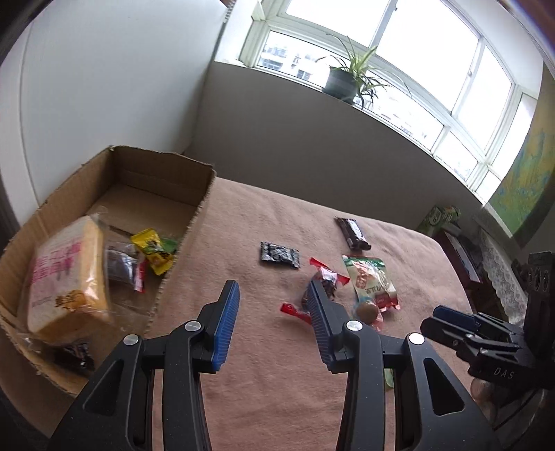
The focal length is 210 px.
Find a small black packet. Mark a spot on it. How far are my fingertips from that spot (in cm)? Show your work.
Where the fingertips would meet: pixel (272, 286), depth ≈ 13.1 cm
Small black packet: pixel (270, 252), depth ≈ 25.3 cm
Forward = object depth - fingertip depth = 25.3 - 13.1 = 12.2 cm
Right of the fingertips ≈ -0.3 cm
Down from the fingertips ≈ -0.9 cm
Straight-line distance = √(forward² + right² + down²) = √(12.2² + (-0.3)² + (-0.9)²) = 12.2 cm
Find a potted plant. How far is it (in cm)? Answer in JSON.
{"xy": [349, 82], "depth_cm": 59.1}
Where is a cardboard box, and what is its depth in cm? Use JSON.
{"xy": [145, 188], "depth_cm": 25.4}
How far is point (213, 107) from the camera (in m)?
0.609
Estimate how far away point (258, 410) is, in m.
0.130
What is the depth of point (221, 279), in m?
0.215
